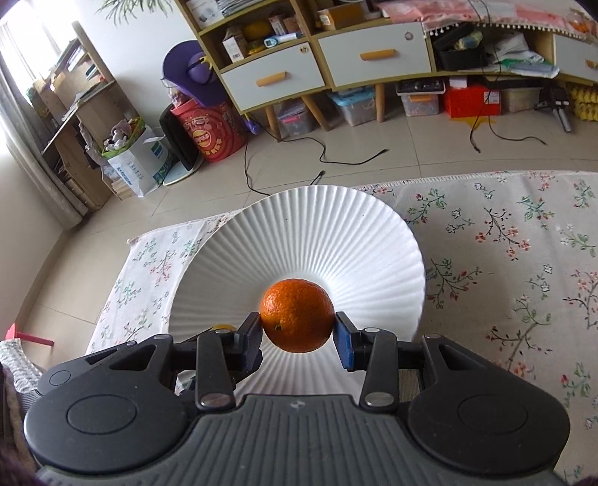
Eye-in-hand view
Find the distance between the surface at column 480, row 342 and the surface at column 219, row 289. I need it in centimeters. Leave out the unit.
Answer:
21.8
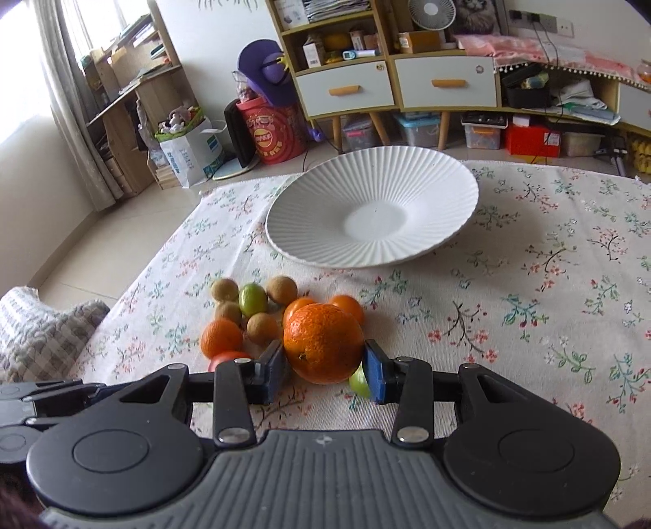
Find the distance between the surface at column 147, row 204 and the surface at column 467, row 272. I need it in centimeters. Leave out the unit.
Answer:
186.0
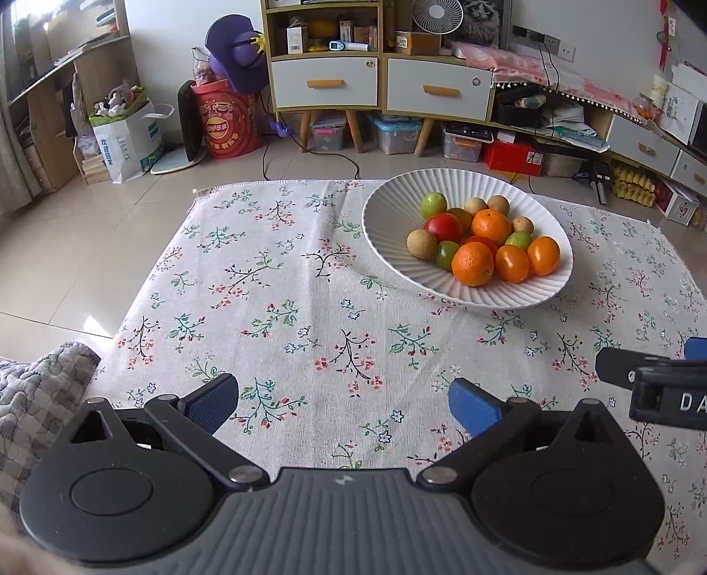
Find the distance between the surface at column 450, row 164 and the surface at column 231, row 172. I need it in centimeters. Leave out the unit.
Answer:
81.5
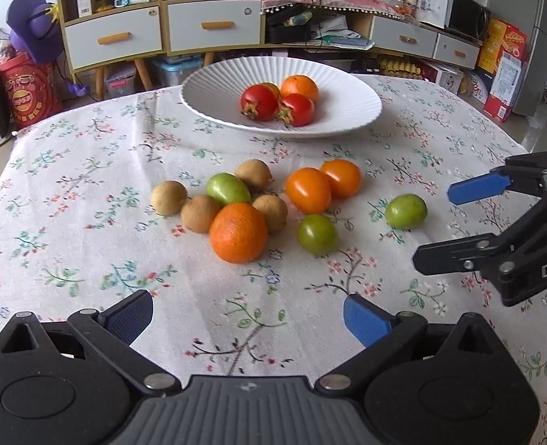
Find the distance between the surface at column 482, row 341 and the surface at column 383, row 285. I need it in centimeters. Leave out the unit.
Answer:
11.4
